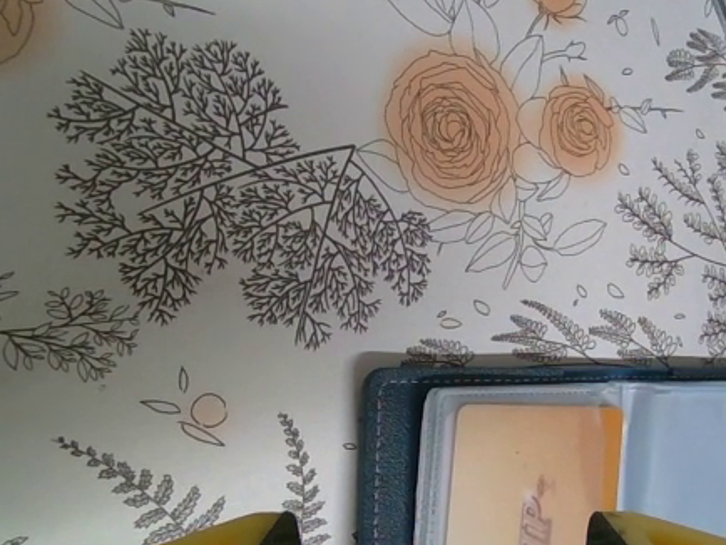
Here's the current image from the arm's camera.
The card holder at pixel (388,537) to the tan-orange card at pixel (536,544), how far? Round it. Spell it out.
Four centimetres.
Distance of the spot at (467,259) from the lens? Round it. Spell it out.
Seventeen centimetres.
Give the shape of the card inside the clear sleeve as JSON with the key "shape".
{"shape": "rectangular"}
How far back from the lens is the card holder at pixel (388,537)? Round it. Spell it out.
Fifteen centimetres.
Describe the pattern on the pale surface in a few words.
orange flowers and dark leafy sprigs
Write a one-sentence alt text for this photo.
An open dark blue holder with a card in a clear sleeve lies on a pale surface with a botanical print, between two yellow gripper tips.
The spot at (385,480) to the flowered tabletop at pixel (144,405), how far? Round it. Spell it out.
Six centimetres.
